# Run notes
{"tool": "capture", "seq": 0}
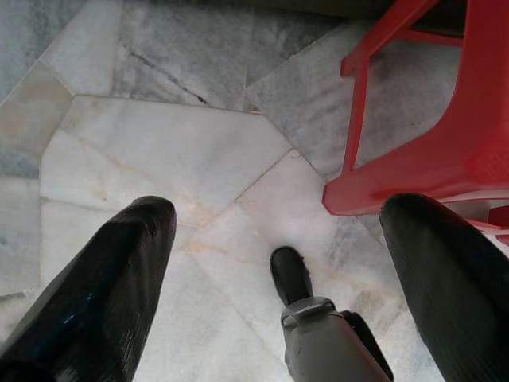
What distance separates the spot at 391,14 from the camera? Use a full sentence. In this image, the depth of the spot at 391,14 is roughly 48.4 cm.
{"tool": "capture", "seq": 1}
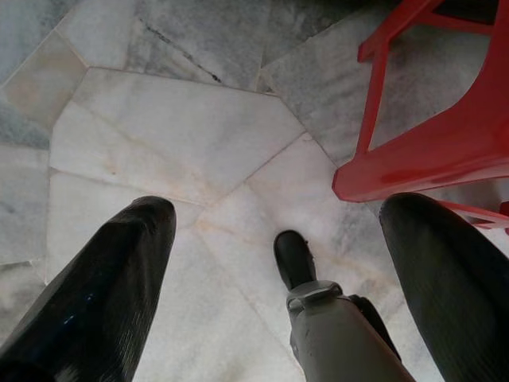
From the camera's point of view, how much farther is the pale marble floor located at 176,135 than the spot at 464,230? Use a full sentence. With the spot at 464,230 set to zero depth, the pale marble floor located at 176,135 sits at 60.2 cm.
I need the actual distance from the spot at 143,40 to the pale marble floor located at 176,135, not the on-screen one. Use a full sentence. The spot at 143,40 and the pale marble floor located at 176,135 sit about 21.7 cm from each other.
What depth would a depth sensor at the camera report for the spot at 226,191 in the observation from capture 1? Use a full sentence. From the lens, the spot at 226,191 in the observation from capture 1 is about 67.0 cm away.
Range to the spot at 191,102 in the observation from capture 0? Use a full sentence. The distance between the lens and the spot at 191,102 in the observation from capture 0 is 68.6 cm.
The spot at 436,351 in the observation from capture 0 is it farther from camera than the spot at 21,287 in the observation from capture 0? Nope.
